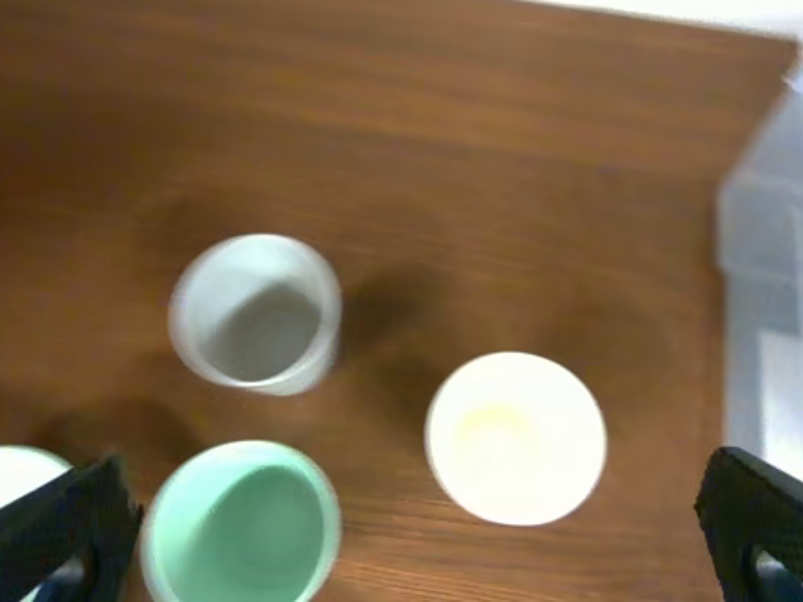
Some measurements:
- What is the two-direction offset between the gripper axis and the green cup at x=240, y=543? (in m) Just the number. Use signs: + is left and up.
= 0.10, -0.20
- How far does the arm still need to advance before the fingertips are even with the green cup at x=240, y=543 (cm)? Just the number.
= 15
